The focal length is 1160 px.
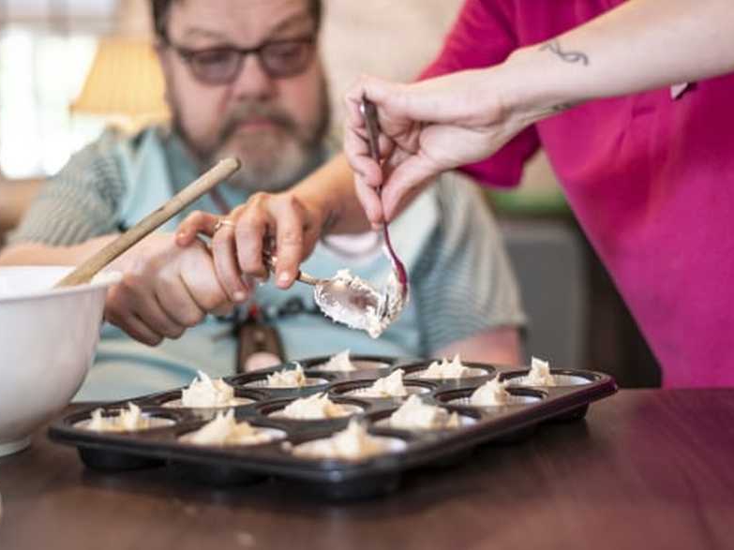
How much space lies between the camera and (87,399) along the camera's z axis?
1716 mm

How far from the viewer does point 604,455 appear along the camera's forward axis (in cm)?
82

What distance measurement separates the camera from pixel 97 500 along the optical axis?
73cm

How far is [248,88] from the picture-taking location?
2.01 metres

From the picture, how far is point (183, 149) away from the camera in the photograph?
2.05 meters

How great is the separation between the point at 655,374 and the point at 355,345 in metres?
2.04

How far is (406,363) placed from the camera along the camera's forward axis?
108cm

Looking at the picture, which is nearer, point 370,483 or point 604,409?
point 370,483

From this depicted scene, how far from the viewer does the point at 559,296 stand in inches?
119

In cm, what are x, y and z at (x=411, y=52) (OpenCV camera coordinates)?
(16, -79, 412)

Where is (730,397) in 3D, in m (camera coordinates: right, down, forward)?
(0.32, 0.11, 1.02)

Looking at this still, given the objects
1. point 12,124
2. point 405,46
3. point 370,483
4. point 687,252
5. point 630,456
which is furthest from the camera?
point 12,124

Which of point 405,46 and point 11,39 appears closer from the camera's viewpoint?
point 405,46

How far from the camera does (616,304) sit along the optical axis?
368cm

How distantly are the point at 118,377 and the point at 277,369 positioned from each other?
80 cm

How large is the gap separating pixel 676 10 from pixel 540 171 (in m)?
3.27

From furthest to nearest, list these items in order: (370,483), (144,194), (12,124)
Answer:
(12,124), (144,194), (370,483)

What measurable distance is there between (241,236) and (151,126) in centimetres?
102

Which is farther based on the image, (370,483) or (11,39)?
(11,39)

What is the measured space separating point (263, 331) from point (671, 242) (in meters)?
0.73

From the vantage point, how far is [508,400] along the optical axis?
92 centimetres

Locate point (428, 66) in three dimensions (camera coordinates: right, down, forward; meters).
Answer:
(0.08, -0.27, 1.50)

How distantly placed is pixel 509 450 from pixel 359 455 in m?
0.18
